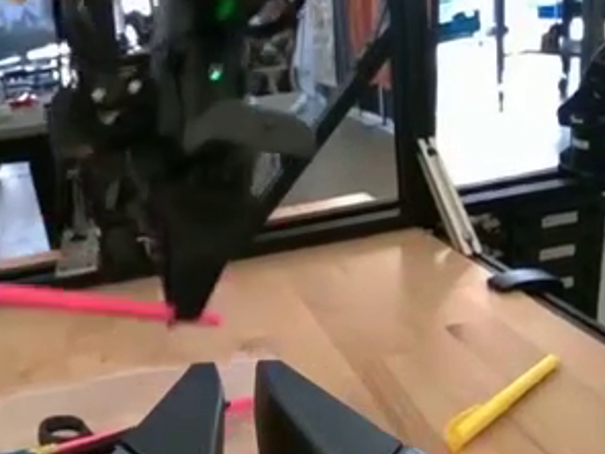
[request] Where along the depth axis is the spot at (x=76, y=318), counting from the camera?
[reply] 67.3 centimeters
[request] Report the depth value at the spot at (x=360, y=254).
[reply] 76.8 centimeters
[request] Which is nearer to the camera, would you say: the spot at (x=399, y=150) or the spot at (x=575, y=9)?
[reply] the spot at (x=399, y=150)
